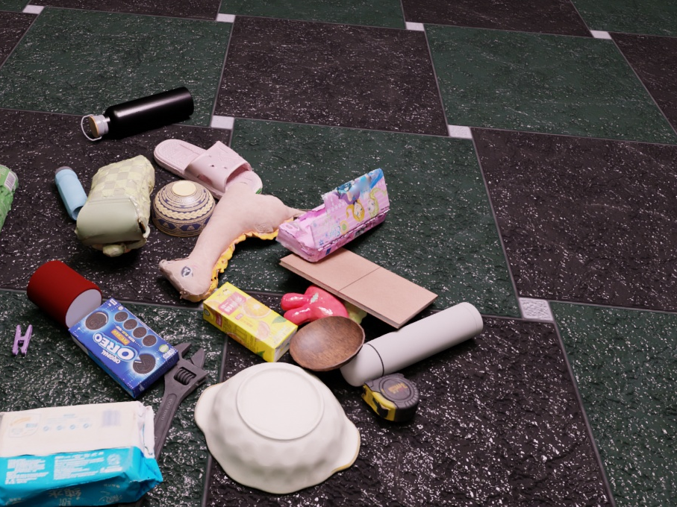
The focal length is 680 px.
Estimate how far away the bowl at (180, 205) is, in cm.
117.9
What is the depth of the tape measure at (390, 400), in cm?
91.6
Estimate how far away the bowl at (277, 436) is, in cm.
87.6
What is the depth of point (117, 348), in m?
0.941
